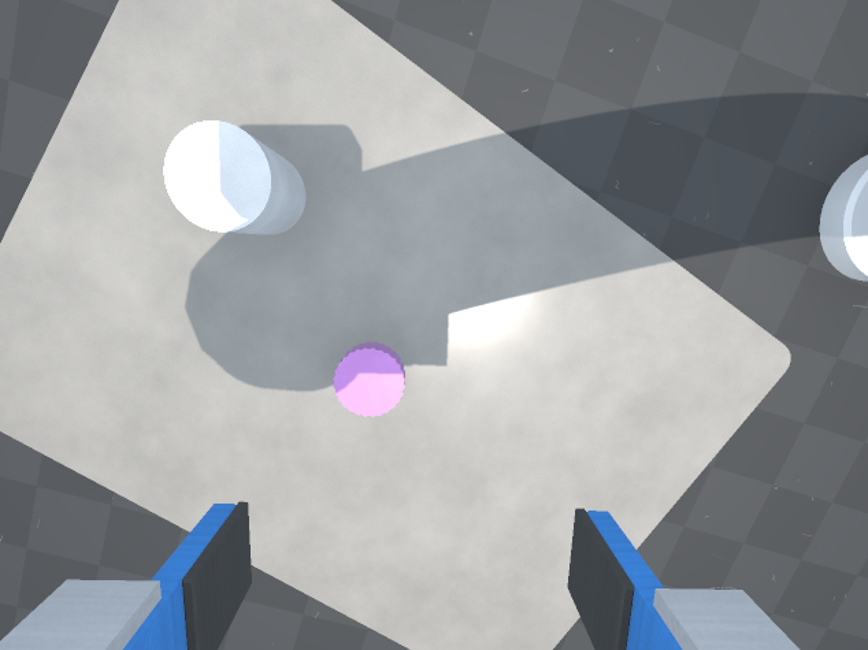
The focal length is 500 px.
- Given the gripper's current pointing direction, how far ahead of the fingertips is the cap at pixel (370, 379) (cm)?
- The cap at pixel (370, 379): 21.5 centimeters.
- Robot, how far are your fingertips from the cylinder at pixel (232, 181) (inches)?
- Estimated at 8.0 inches.
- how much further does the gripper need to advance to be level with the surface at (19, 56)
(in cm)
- 23.2 centimeters or so.
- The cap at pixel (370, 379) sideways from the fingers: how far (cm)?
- Probably 3.2 centimeters to the left.
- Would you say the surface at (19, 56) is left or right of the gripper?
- Hmm, left.
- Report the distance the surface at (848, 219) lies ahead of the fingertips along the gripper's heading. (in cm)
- It's 22.3 centimeters.
